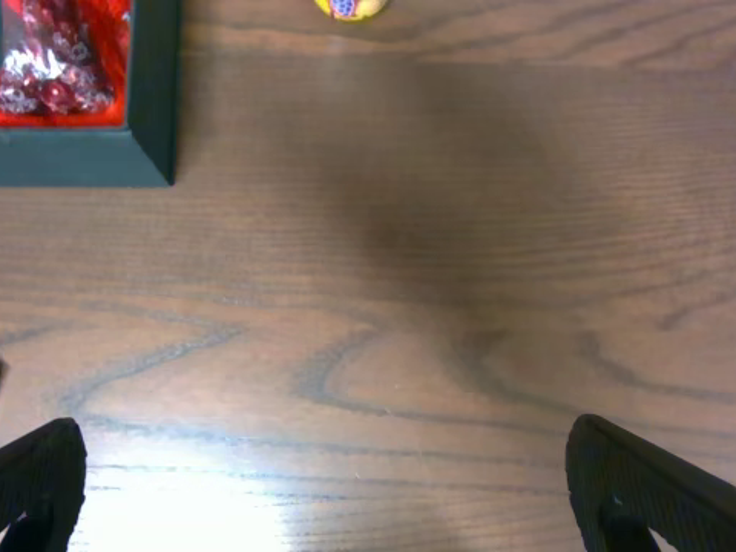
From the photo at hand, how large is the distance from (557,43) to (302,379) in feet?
0.932

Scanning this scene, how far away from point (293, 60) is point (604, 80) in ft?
0.695

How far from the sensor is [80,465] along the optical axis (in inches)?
3.64

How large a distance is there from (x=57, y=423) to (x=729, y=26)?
0.468 meters

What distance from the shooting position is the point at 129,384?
0.277 m

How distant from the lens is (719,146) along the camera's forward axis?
35.6 cm

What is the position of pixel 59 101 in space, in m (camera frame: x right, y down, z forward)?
(-0.174, -0.098, 0.263)

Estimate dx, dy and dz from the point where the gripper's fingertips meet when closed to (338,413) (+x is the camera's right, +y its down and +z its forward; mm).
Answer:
(-8, 46, 197)

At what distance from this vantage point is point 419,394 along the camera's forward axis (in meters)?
0.300

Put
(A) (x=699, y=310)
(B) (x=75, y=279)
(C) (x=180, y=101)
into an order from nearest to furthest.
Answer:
1. (B) (x=75, y=279)
2. (C) (x=180, y=101)
3. (A) (x=699, y=310)

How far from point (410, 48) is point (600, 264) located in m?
0.188

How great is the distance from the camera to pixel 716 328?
0.333m

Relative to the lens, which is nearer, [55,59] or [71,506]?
[71,506]

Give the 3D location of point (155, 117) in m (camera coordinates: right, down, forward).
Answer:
(-0.117, -0.087, 0.262)

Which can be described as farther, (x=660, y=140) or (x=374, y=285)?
(x=660, y=140)

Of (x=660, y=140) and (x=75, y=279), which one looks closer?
(x=75, y=279)

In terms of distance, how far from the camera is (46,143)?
221 millimetres

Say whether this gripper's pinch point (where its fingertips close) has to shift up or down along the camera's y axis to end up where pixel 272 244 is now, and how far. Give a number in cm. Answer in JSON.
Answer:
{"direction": "up", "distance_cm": 5.4}

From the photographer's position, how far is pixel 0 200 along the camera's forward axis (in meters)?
0.283

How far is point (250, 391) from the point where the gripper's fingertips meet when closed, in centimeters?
20.3

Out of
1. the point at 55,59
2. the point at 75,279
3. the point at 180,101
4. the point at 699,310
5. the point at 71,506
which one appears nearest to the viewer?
the point at 71,506

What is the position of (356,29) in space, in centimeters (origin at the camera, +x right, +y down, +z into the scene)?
(-0.8, -16.6, 33.5)

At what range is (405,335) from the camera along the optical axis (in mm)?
305

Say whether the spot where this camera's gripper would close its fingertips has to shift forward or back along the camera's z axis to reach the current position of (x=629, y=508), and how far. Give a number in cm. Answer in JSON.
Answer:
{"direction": "back", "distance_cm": 1.7}

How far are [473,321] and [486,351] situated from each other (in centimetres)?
2.0

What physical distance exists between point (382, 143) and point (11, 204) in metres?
0.235

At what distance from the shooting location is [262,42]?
1.063 feet
